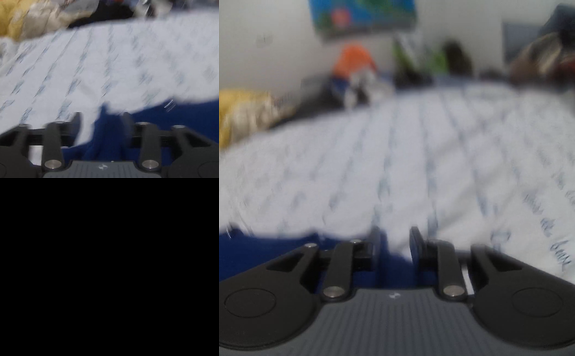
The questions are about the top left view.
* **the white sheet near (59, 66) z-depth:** 36.7 cm
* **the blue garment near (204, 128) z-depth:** 18.1 cm
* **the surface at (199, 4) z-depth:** 77.1 cm
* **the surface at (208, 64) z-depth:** 30.5 cm
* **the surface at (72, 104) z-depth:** 26.1 cm
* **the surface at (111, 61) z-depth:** 35.8 cm
